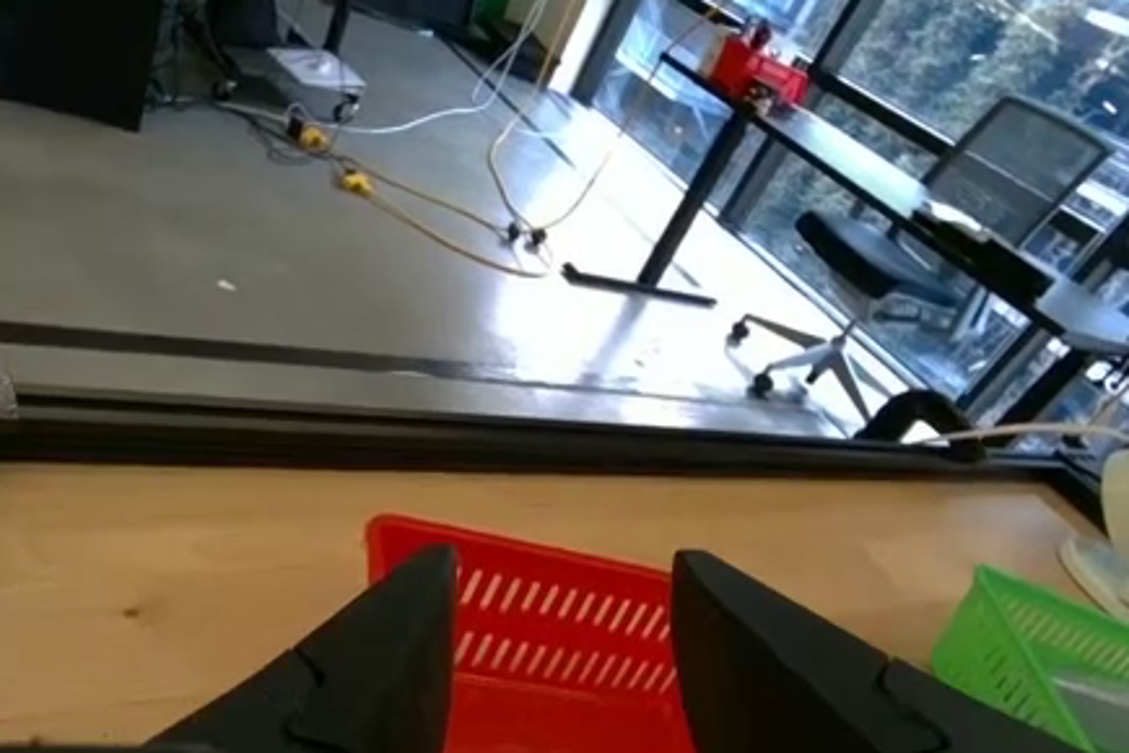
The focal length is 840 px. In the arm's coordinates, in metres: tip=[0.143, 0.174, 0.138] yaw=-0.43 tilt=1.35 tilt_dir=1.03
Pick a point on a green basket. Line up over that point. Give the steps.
Green basket: at (1026, 637)
Spot straight below the gripper: below the picture
Gap right in the picture ≈ 0.336 m
Gap up in the picture ≈ 0.208 m
Picture right, in the arm's axes = (cos(yaw), sin(yaw)) = (cos(-0.43), sin(-0.43)) = (0.909, -0.417)
Picture up, in the arm's axes = (-sin(yaw), cos(yaw)) = (0.417, 0.909)
Move = gap right × picture right + gap up × picture up = 0.336 × (0.909, -0.417) + 0.208 × (0.417, 0.909) = (0.392, 0.049) m
Target = tip + move = (0.143, 0.174) + (0.392, 0.049) = (0.535, 0.223) m
Distance to move = √(0.392² + 0.049²) = 0.395 m
Already lined up (within 0.02 m)? 0.395 ≥ 0.02, so no
